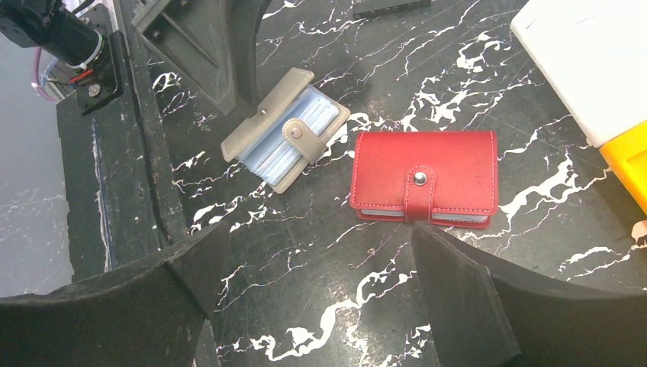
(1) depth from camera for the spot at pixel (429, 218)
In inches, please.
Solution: I'd say 9.6 inches.
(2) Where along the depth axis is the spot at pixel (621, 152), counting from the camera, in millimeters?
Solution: Somewhere near 206 millimeters.
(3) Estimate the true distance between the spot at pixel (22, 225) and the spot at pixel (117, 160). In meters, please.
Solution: They're about 0.158 meters apart.
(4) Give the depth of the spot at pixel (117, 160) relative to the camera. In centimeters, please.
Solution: Roughly 40.6 centimeters.
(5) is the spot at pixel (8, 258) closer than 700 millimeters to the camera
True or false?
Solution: true
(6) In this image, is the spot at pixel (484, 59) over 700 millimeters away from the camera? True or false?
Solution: false
